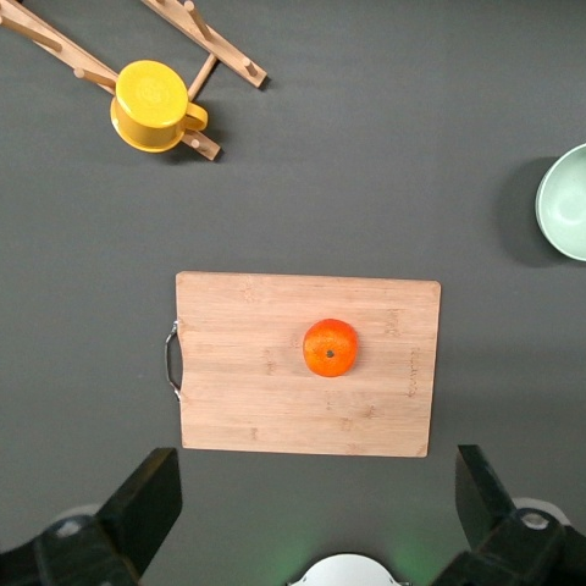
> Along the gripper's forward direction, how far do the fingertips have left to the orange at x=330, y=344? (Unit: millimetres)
384
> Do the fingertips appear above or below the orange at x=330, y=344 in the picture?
below
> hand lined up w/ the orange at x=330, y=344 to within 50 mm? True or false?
true
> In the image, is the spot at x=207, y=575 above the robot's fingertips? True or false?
false
